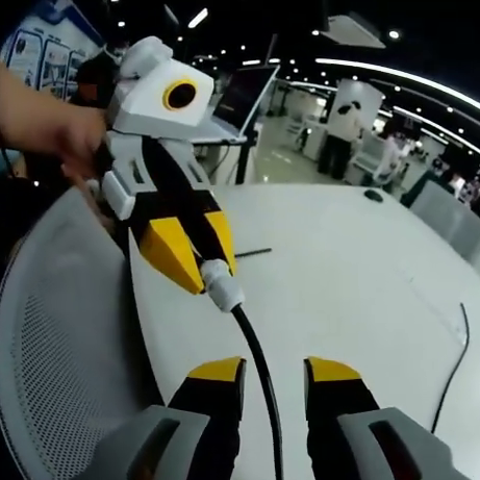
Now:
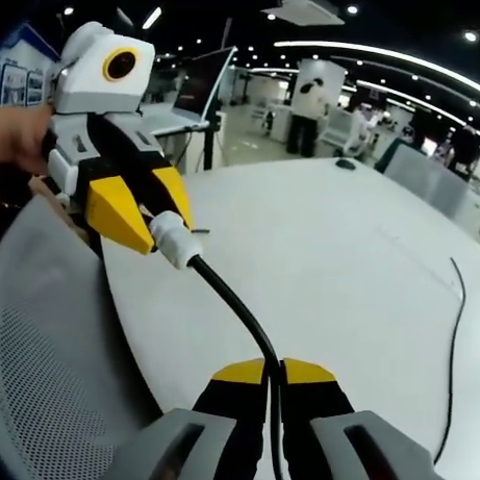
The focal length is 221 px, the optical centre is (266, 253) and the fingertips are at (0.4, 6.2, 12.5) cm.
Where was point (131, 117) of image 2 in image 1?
[184, 145]
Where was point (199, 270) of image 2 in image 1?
[236, 315]
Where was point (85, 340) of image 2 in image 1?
[102, 332]
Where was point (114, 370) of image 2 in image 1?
[124, 361]
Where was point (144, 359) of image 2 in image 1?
[157, 358]
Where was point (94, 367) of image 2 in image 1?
[105, 355]
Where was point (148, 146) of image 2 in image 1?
[199, 183]
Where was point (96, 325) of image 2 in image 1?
[113, 318]
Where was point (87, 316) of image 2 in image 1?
[107, 309]
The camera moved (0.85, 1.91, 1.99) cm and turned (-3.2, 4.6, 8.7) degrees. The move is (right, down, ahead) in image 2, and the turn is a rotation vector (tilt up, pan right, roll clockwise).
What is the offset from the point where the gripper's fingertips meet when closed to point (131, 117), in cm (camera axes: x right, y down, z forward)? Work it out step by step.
Match in image 1: (184, 145)
Lens distortion: too large to triangulate
Estimated depth ~ 13.7 cm
Right of the camera ~ -11.6 cm
Down from the camera ~ -11.7 cm
From the fingertips = (right, down, depth) - fingertips = (-11.6, -11.7, 13.7) - (0.4, 6.2, 12.5) = (-12.0, -17.9, 1.2) cm
Between the fingers? no
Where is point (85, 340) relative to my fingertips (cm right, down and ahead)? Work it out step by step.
Match in image 1: (102, 332)
Lens distortion: too large to triangulate
Estimated depth ~ 18.8 cm
Right of the camera ~ -22.3 cm
Down from the camera ~ 10.9 cm
From the fingertips = (right, down, depth) - fingertips = (-22.3, 10.9, 18.8) - (0.4, 6.2, 12.5) = (-22.7, 4.7, 6.3) cm
Between the fingers? no
